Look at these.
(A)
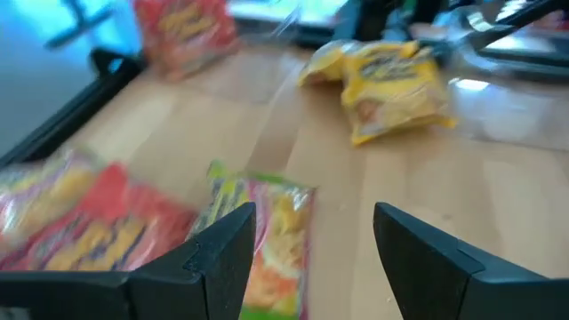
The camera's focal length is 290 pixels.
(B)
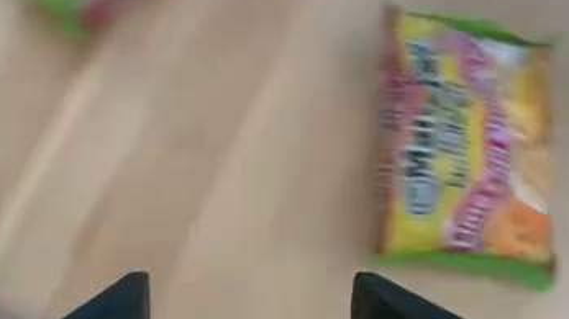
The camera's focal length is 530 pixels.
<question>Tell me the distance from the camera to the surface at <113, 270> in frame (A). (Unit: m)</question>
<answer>0.221 metres.</answer>
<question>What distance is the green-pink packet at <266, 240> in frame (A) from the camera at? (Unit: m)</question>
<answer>0.240 metres.</answer>
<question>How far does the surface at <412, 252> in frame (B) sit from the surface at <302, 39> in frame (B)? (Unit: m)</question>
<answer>0.141 metres.</answer>
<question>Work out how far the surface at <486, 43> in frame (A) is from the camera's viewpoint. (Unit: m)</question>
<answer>0.452 metres.</answer>
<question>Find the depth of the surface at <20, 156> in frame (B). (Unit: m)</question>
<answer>0.274 metres.</answer>
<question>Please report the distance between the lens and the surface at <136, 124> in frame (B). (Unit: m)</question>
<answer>0.295 metres.</answer>
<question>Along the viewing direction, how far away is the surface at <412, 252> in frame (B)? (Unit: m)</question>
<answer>0.292 metres.</answer>
